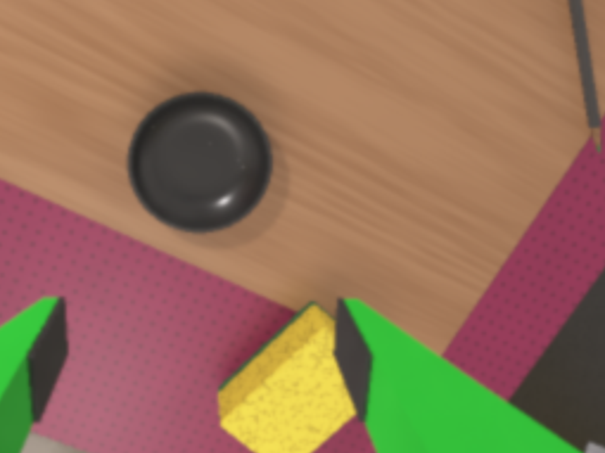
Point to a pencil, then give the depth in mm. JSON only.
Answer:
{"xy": [580, 36], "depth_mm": 374}

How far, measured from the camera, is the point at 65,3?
29.9 cm

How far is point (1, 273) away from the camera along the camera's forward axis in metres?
0.353

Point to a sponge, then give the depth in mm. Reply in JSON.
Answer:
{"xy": [288, 392], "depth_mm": 384}

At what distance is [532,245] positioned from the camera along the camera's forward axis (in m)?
0.435

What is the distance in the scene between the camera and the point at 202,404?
1.395 feet

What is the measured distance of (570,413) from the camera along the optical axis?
170.9 cm

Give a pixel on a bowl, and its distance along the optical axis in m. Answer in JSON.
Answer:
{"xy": [200, 162], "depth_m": 0.350}

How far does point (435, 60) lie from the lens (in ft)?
1.197
